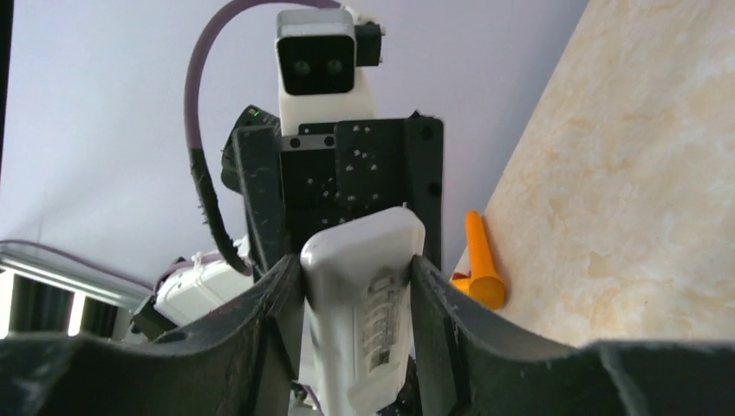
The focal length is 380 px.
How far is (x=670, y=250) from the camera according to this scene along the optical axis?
30.5 centimetres

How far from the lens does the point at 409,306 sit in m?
0.153

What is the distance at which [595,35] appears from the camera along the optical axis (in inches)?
20.91

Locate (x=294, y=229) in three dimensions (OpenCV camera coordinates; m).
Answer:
(-0.043, 0.011, 0.220)

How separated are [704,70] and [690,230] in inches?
6.06

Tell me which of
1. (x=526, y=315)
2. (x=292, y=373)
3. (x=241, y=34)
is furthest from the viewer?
(x=241, y=34)

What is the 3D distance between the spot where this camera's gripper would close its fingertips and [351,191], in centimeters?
7.3

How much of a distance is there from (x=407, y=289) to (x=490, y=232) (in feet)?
1.737

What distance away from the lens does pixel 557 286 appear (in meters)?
0.426

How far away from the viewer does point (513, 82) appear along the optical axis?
68.3 cm

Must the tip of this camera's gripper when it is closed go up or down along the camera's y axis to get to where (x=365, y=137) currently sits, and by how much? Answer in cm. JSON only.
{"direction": "up", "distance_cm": 6.2}

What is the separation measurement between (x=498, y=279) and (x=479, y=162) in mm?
288

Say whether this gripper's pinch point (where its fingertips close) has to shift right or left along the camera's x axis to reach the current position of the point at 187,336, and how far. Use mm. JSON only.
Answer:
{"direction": "left", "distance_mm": 31}

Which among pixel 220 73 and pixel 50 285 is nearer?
pixel 220 73

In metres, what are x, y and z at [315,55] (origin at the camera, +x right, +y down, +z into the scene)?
(-0.028, -0.083, 0.201)

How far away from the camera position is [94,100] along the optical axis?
71.0 cm

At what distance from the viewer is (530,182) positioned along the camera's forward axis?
22.41 inches

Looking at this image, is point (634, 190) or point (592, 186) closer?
point (634, 190)

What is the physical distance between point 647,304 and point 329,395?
0.947ft

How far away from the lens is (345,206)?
0.716 feet

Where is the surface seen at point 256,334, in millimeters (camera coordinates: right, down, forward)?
(-24, 26, 79)

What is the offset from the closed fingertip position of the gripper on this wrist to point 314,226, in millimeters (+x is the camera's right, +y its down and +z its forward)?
(-27, -11, 71)

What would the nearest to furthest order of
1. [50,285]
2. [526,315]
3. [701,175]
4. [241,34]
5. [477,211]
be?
[701,175] → [526,315] → [241,34] → [477,211] → [50,285]

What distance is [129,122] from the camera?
72.2 centimetres

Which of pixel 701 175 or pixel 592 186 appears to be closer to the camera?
pixel 701 175

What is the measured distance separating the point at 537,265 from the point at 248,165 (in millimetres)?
407

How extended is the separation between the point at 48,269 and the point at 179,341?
3.305 feet
